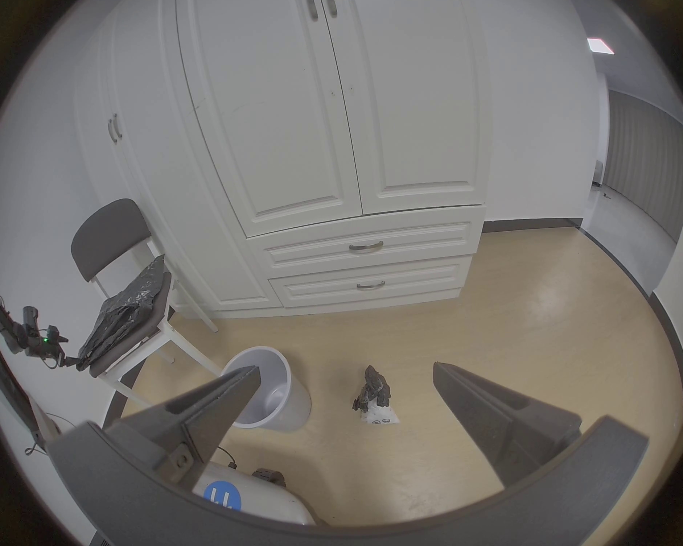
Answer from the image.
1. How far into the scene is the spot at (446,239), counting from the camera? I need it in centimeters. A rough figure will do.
It's about 57cm away.
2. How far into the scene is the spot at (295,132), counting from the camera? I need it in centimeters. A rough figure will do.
It's about 40cm away.
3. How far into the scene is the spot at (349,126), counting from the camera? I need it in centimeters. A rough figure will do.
It's about 39cm away.
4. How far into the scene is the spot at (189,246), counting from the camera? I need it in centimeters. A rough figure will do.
It's about 63cm away.
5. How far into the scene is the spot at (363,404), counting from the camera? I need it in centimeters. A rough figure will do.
It's about 46cm away.
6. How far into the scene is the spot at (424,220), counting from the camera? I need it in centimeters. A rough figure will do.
It's about 53cm away.
